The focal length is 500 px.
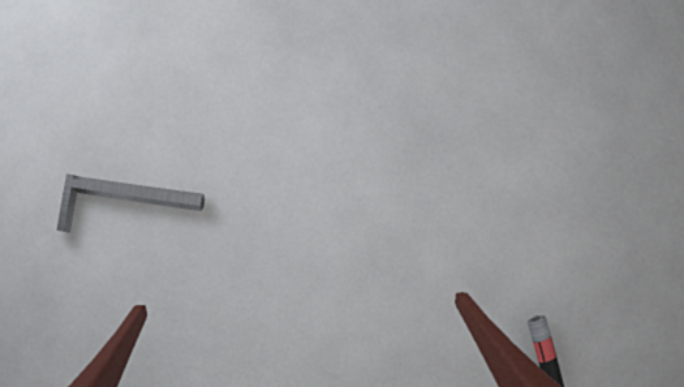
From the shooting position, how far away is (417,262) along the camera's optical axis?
0.822 feet

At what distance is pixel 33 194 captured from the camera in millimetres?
242

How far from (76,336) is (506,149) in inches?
10.07

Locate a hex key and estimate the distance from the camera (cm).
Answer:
(121,193), 23.8 cm

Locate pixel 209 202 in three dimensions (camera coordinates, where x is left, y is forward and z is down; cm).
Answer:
(6.8, 24.8, 0.5)

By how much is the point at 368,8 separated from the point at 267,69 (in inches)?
2.71

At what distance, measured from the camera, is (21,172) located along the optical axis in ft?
0.798

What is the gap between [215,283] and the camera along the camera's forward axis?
242 mm

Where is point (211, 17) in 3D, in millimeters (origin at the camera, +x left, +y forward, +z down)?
(74, 264, -101)

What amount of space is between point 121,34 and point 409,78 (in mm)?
169

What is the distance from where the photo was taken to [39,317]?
0.232m

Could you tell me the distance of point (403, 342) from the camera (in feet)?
0.800

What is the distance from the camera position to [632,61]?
0.913 feet

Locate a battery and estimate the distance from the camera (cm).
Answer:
(545, 348), 23.7 cm

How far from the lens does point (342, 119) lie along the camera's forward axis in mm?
259
